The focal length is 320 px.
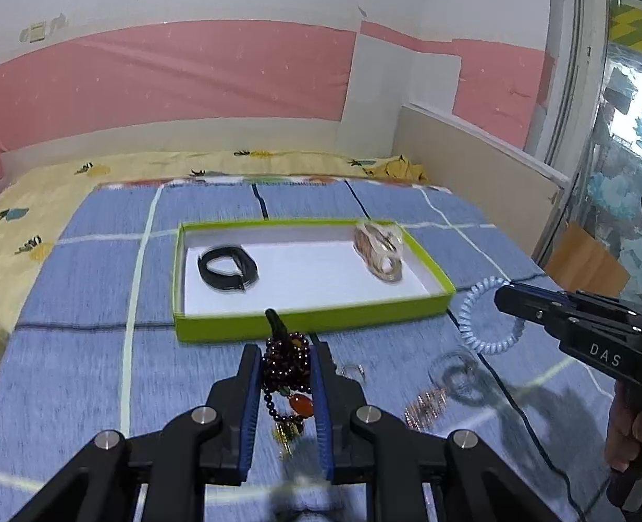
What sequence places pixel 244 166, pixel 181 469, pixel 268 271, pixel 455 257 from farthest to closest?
pixel 244 166, pixel 455 257, pixel 268 271, pixel 181 469

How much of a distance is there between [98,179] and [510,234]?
1568 mm

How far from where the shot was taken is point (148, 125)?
1.179 m

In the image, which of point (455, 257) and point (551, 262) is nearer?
point (455, 257)

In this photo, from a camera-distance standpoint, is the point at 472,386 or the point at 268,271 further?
the point at 268,271

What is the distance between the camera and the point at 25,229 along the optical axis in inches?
27.98

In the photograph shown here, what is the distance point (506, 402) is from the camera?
0.246m

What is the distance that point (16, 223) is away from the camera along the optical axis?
723 mm

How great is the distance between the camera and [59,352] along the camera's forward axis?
0.655ft

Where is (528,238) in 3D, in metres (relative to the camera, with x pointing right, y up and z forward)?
(0.685, 0.079, 0.893)

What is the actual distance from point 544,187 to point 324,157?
102.1 centimetres

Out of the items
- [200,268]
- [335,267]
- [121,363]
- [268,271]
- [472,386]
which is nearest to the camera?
[121,363]

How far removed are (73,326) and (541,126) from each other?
4.380 ft

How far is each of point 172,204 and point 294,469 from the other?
1.299ft

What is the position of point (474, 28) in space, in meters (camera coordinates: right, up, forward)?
(0.679, 0.968, 0.968)

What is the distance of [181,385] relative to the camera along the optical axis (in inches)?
8.36

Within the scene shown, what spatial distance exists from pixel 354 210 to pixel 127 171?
3.599ft

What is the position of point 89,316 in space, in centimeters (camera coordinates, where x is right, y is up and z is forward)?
(-21.6, -5.2, 24.1)

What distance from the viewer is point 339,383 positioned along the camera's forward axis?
9.3 cm

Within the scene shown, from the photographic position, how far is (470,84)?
1.082 meters

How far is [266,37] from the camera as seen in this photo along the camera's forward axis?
112.4 cm

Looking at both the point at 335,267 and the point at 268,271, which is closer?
the point at 268,271

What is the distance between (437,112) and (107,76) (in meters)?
1.461
